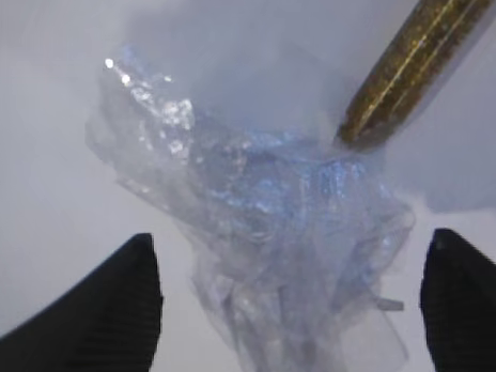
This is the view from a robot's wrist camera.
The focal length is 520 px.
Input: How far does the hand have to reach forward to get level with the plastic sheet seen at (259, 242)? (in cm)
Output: 3 centimeters
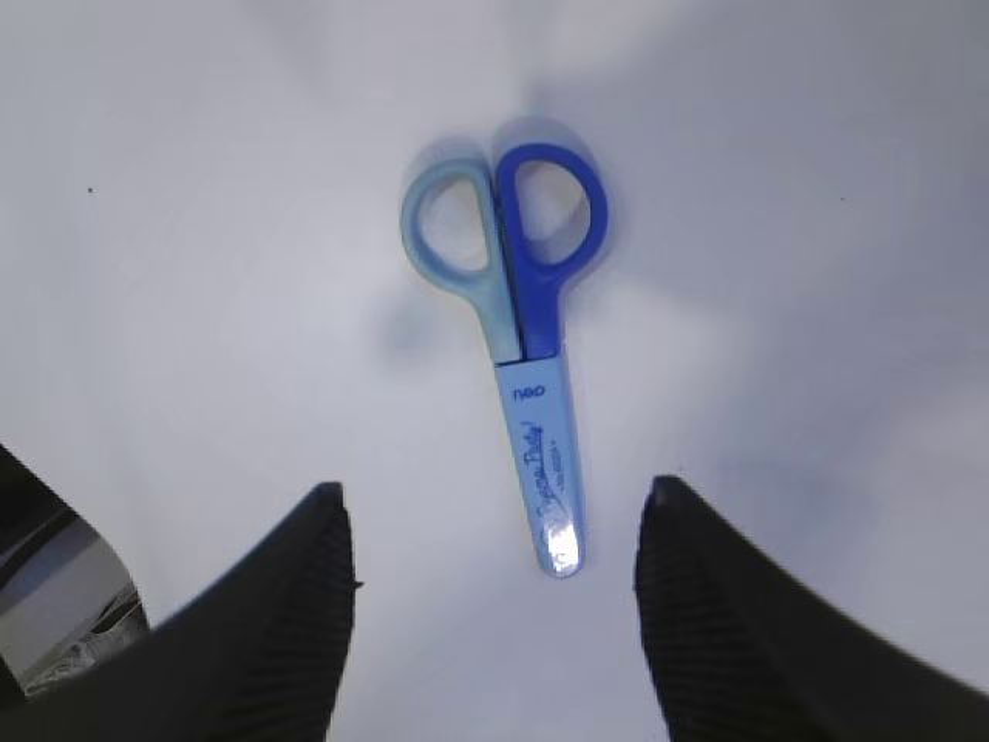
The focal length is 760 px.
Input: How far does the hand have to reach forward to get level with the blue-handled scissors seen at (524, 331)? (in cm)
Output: 8 centimeters
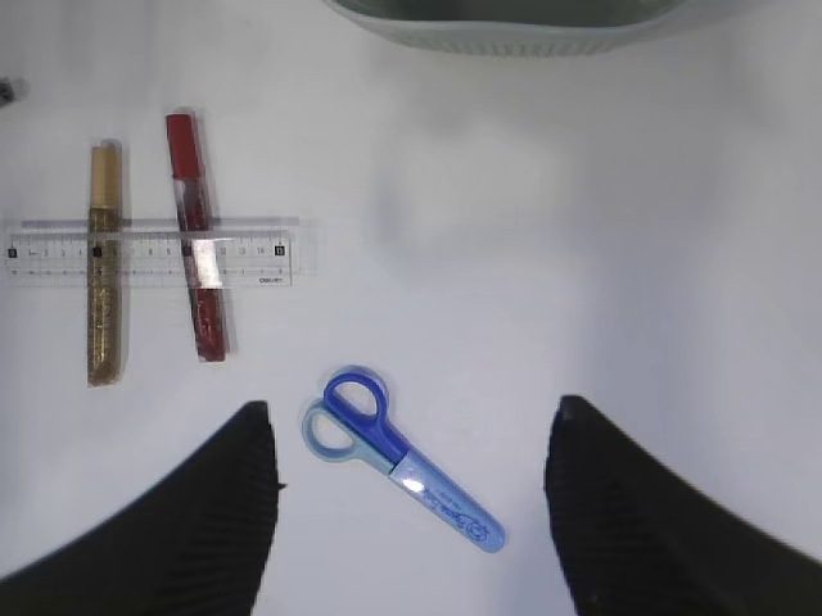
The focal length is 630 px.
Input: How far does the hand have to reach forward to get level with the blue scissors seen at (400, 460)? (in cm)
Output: 16 centimeters
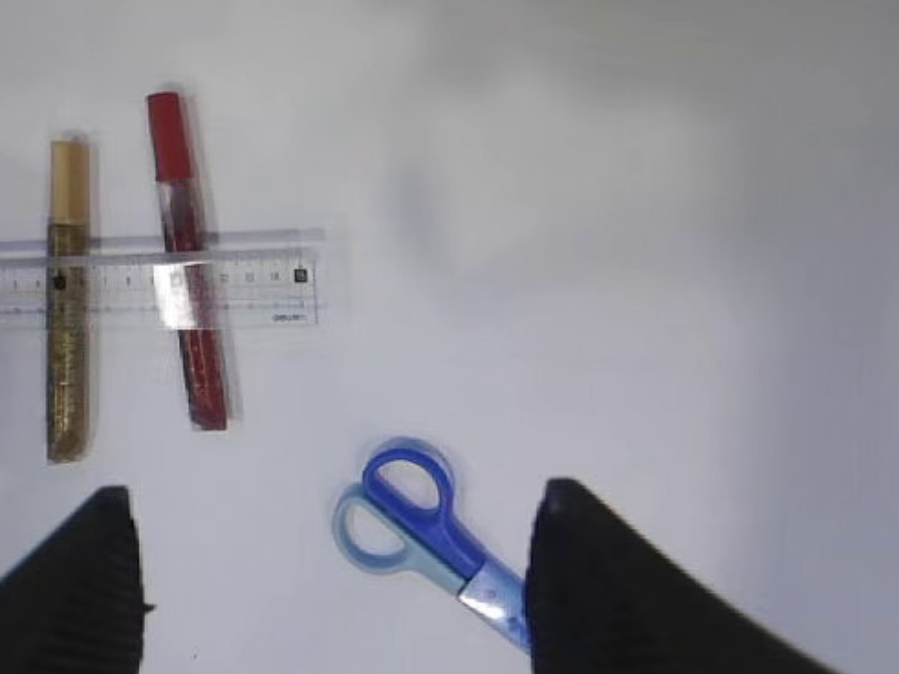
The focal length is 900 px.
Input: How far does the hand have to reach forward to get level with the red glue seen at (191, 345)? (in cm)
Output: 21 centimeters
